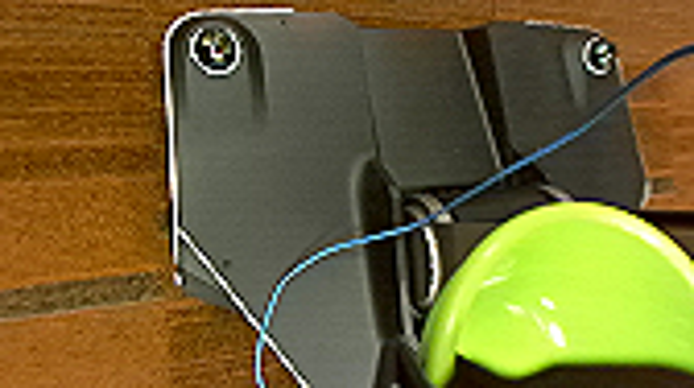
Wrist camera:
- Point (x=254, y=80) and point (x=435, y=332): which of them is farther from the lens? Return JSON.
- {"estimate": "point (x=254, y=80)"}
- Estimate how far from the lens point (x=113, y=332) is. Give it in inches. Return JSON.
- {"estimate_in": 24.9}
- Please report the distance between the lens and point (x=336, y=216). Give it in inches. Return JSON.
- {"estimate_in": 16.3}
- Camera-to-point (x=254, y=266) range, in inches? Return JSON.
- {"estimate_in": 15.2}
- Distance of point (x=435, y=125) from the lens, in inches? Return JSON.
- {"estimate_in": 20.4}
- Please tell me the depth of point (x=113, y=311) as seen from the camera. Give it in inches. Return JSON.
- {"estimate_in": 25.0}
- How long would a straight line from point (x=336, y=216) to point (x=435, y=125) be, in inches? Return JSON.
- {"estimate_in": 8.2}
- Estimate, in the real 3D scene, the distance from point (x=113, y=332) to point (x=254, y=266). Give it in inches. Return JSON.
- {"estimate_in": 16.4}
